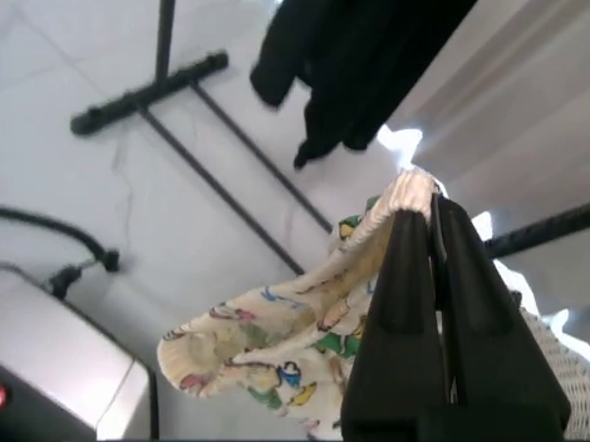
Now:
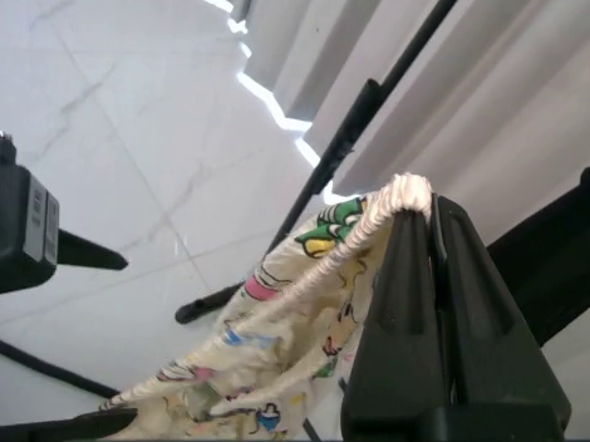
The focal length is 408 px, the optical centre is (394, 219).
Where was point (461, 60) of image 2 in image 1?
out of view
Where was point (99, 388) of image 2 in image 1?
[1, 212]
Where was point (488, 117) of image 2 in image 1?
out of view
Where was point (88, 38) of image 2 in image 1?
out of view
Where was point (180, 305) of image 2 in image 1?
[73, 114]
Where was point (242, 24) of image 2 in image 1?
out of view
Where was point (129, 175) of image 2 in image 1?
out of view
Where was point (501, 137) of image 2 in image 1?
out of view
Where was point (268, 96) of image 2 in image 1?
out of view
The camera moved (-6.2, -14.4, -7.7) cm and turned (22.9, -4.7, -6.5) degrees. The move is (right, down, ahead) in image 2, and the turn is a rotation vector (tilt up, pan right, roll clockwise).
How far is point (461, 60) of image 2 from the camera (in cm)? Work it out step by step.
Same point in image 1: out of view, so can't triangulate
Depth by eye ≈ 106.4 cm
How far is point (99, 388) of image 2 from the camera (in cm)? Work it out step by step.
Same point in image 1: (1, 212)
Lens distortion: too large to triangulate
Depth by eye ≈ 84.0 cm
